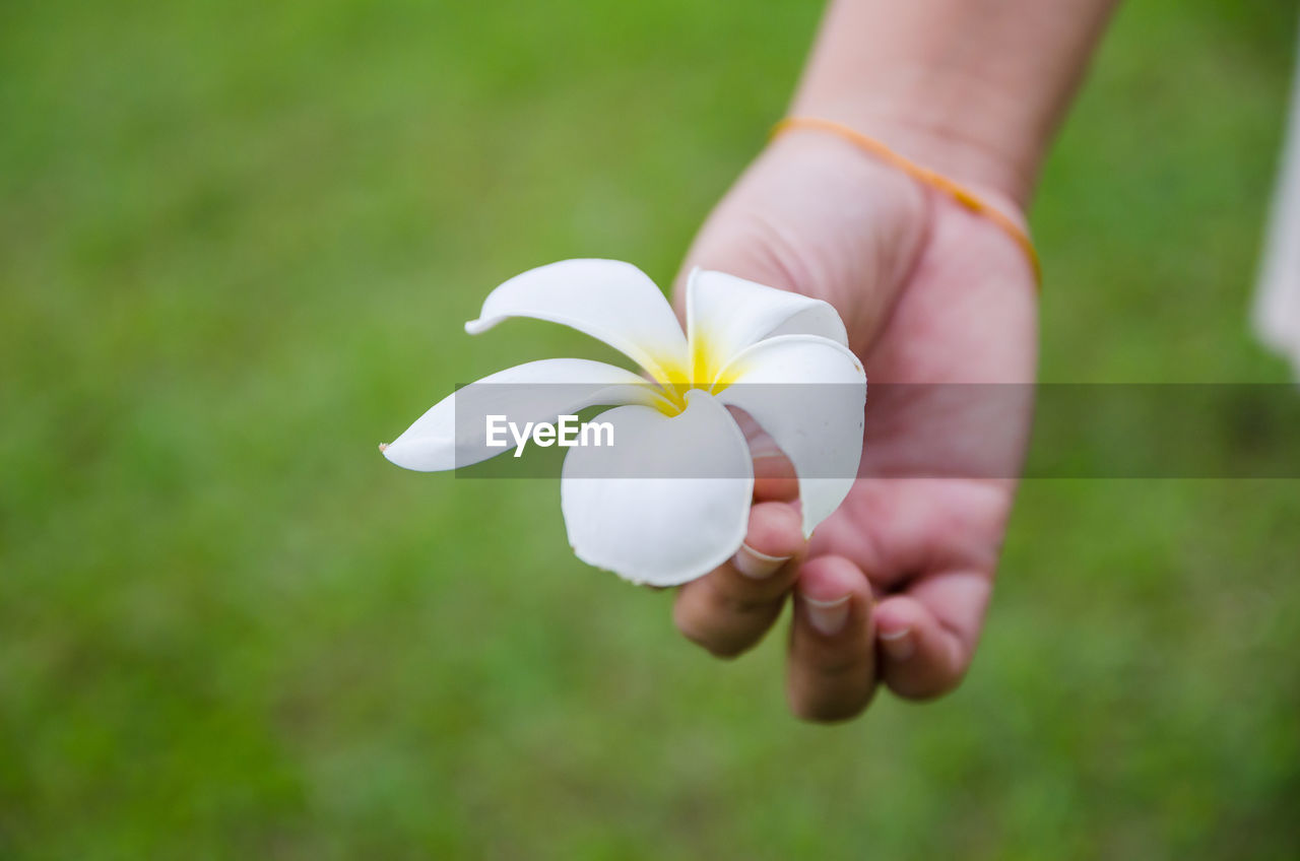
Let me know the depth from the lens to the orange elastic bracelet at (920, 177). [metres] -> 0.349
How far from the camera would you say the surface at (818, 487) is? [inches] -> 8.8
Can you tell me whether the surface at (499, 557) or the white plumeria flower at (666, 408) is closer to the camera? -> white plumeria flower at (666, 408)
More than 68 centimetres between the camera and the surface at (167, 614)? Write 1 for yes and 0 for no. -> 0
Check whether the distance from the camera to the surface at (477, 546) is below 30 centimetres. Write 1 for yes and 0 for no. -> 0
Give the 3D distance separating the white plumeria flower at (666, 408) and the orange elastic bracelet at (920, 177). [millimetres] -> 133
